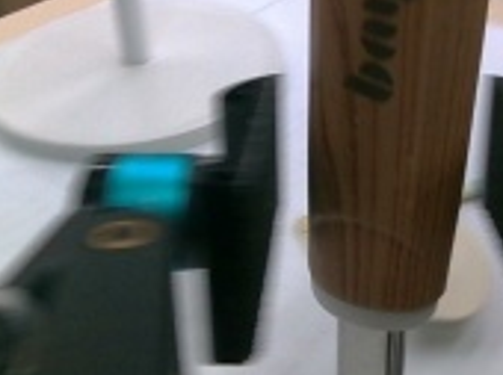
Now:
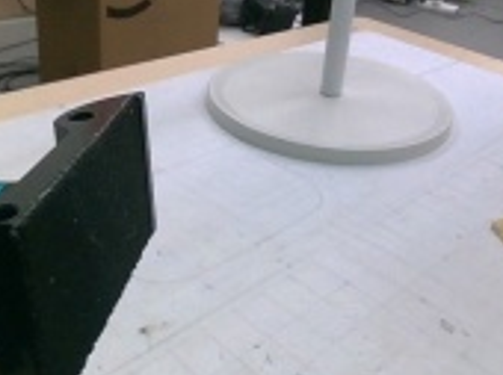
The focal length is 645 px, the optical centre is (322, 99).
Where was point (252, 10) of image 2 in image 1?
out of view
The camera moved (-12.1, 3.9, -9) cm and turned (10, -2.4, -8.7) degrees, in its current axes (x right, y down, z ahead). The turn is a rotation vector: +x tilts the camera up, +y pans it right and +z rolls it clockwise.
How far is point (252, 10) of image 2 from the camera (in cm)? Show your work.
Same point in image 1: out of view, so can't triangulate
Estimated depth ≈ 268.7 cm
